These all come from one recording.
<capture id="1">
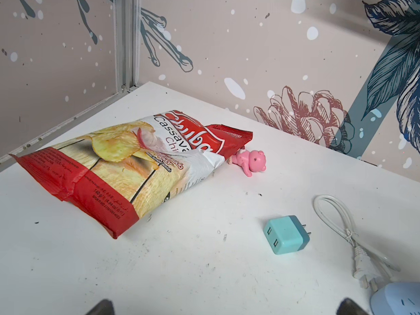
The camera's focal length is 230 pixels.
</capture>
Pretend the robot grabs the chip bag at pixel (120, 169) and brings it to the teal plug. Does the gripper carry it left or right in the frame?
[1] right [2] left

[1]

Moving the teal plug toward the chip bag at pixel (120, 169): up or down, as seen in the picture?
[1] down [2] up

[2]

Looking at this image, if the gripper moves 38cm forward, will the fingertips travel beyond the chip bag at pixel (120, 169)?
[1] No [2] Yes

[2]

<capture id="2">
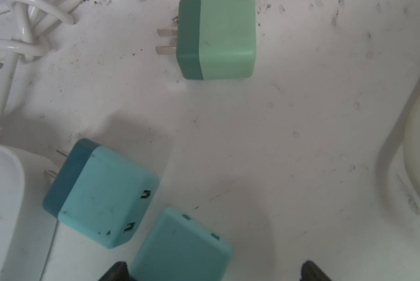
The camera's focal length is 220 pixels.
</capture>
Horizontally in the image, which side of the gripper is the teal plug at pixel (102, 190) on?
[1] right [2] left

[2]

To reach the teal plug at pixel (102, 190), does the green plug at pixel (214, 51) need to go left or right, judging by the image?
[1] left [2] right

[1]

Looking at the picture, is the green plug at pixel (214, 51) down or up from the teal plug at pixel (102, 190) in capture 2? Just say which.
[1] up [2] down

[1]

